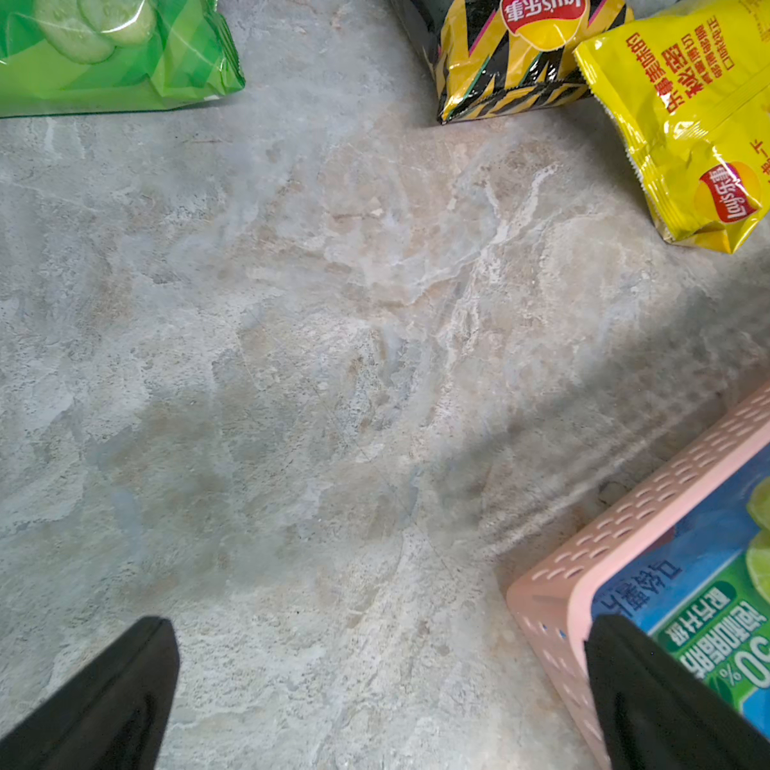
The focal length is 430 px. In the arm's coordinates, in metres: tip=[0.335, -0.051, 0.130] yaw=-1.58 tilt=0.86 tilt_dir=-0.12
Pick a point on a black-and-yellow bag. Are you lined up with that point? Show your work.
Black-and-yellow bag: at (498, 46)
Where the gripper would land if it went straight down: (351, 604)
Offset right in the picture ≈ 0.088 m
Offset up in the picture ≈ 0.317 m
Picture right, in the arm's axes = (cos(yaw), sin(yaw)) = (cos(-1.58), sin(-1.58)) = (-0.009, -1.000)
Picture up, in the arm's axes = (-sin(yaw), cos(yaw)) = (1.000, -0.009)
Move = offset right × picture right + offset up × picture up = 0.088 × (-0.009, -1.000) + 0.317 × (1.000, -0.009) = (0.316, -0.091) m
Goal = tip + move = (0.335, -0.051) + (0.316, -0.091) = (0.651, -0.142) m
Length of the move = √(0.316² + (-0.091)²) = 0.329 m
Lined up (within 0.02 m)? 0.329 ≥ 0.02, so no
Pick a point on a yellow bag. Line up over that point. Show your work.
Yellow bag: at (724, 86)
Where the gripper would land if it went straight down: (351, 604)
Offset right in the picture ≈ 0.237 m
Offset up in the picture ≈ 0.290 m
Picture right, in the arm's axes = (cos(yaw), sin(yaw)) = (cos(-1.58), sin(-1.58)) = (-0.009, -1.000)
Picture up, in the arm's axes = (-sin(yaw), cos(yaw)) = (1.000, -0.009)
Move = offset right × picture right + offset up × picture up = 0.237 × (-0.009, -1.000) + 0.290 × (1.000, -0.009) = (0.288, -0.240) m
Goal = tip + move = (0.335, -0.051) + (0.288, -0.240) = (0.623, -0.291) m
Length of the move = √(0.288² + (-0.240)²) = 0.375 m
Lined up before the move (within 0.02 m)? 0.375 ≥ 0.02, so no
